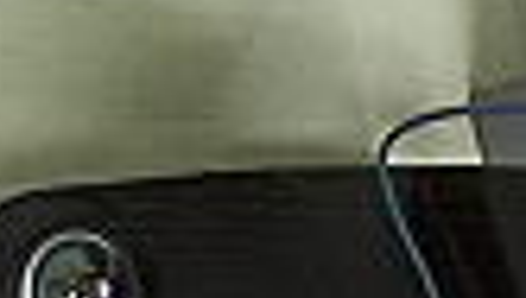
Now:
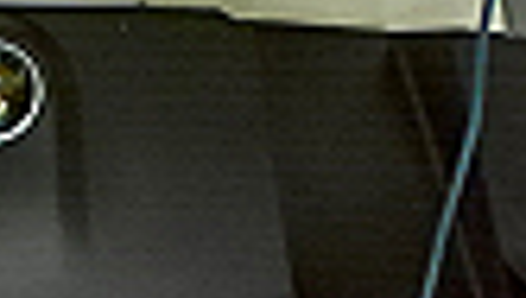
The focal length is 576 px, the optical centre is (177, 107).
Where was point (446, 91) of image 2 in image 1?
[479, 228]
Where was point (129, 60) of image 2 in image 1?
[204, 232]
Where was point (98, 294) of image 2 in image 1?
out of view
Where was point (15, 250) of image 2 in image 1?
out of view
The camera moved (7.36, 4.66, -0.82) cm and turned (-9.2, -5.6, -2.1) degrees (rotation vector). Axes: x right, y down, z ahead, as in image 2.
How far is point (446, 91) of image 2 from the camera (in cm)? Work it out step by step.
In image 1: (479, 228)
Lens distortion: small
Corrected for the turn = (479, 228) rotated by (9.2, 5.6, 2.1) degrees = (544, 150)
Disparity in x = 544 - 446 = 98 px
Pixels from centre = 544 - 177 = 367 px
Depth = (focal length × move right - pixels from centre × move ahead) / disparity = (576 × 7.36 - 367 × (-0.82)) / 98 = (4239.36 - (-300.94)) / 98 = 4540.3 / 98 = 46.3 cm
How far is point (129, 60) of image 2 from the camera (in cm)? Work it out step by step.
In image 1: (204, 232)
Lens distortion: small
Corrected for the turn = (204, 232) rotated by (9.2, 5.6, 2.1) degrees = (257, 140)
Disparity in x = 257 - 129 = 128 px
Pixels from centre = 257 - 177 = 80 px
Depth = (focal length × move right - pixels from centre × move ahead) / disparity = (576 × 7.36 - 80 × (-0.82)) / 128 = (4239.36 - (-65.6)) / 128 = 4304.96 / 128 = 33.6 cm
